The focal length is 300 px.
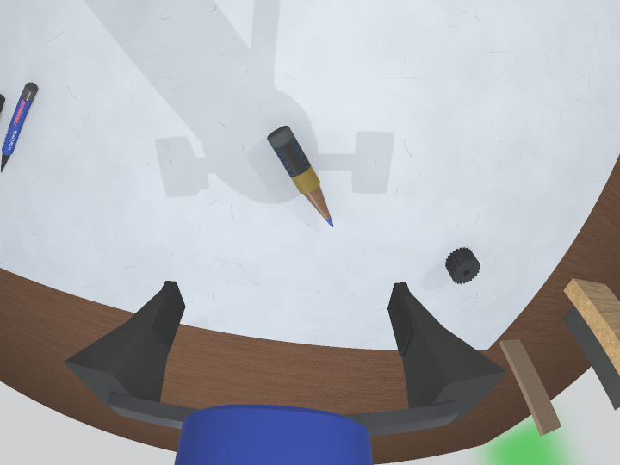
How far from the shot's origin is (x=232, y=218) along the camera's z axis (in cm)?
24.7

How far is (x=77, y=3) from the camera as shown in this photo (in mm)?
130

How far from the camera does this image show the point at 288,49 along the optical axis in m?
0.17

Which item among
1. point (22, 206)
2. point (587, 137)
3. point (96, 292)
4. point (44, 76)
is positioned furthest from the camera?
point (96, 292)

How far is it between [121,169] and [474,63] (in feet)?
0.97

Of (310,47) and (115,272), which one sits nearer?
(310,47)

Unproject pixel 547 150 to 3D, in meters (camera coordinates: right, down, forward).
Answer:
(0.227, -0.079, 0.214)

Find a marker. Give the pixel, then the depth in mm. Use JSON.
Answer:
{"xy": [299, 168], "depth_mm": 205}

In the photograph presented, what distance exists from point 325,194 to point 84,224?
0.795 ft

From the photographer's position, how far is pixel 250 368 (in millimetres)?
1581

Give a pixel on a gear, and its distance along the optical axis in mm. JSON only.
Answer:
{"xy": [462, 265], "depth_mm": 261}

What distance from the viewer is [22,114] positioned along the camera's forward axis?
16.2cm

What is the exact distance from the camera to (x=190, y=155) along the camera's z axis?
213 mm

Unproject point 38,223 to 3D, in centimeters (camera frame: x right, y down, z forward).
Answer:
(-30.8, -1.0, 23.7)

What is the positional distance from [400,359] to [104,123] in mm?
1781

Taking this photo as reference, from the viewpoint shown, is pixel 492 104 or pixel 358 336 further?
pixel 358 336

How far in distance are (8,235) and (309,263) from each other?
0.39 m

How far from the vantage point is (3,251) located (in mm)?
257

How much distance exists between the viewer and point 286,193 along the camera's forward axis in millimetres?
235
